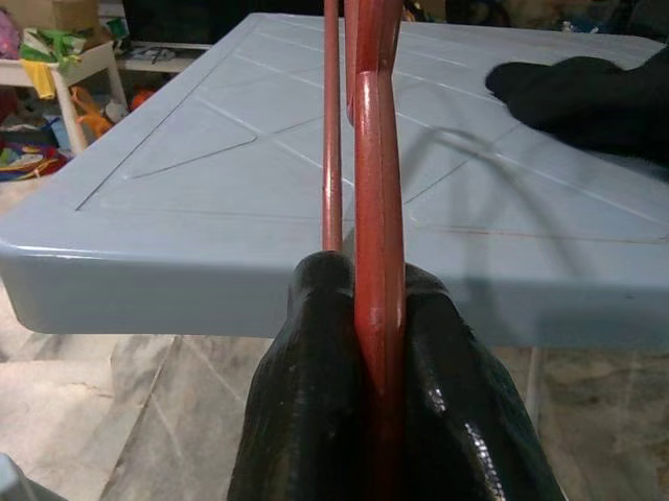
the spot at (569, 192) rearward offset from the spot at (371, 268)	16.4 cm.
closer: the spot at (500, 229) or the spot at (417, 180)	The spot at (500, 229).
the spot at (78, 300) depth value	15.7 cm.
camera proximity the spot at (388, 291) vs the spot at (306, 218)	The spot at (388, 291).
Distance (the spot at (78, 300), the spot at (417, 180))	16.3 cm.
